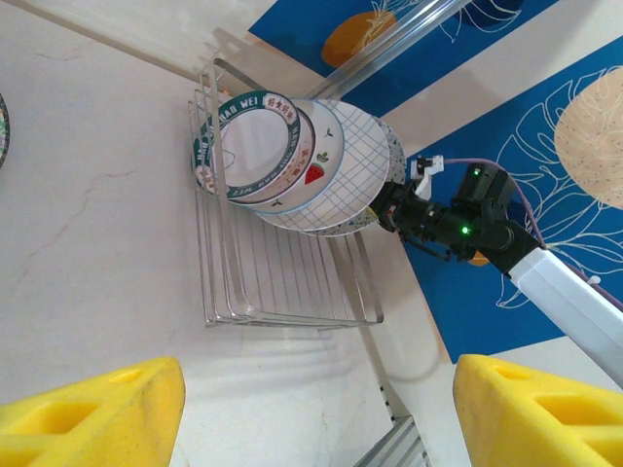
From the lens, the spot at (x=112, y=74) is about 21.5 inches away.
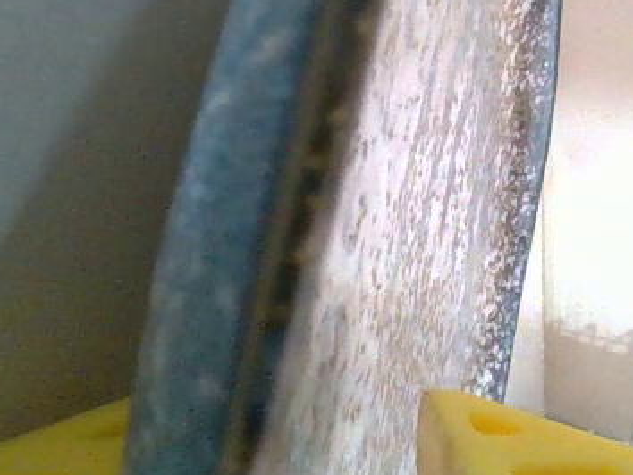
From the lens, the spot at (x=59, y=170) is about 3.0 inches away.
